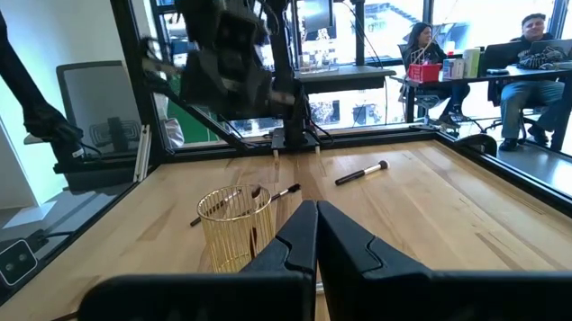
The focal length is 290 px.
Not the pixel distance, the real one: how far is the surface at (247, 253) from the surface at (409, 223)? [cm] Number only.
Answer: 24.4
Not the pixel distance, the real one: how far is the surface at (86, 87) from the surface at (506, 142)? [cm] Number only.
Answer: 350.2
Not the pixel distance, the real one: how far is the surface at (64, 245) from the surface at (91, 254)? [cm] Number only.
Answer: 5.9
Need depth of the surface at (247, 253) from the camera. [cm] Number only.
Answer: 30.5
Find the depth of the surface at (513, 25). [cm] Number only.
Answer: 305.9
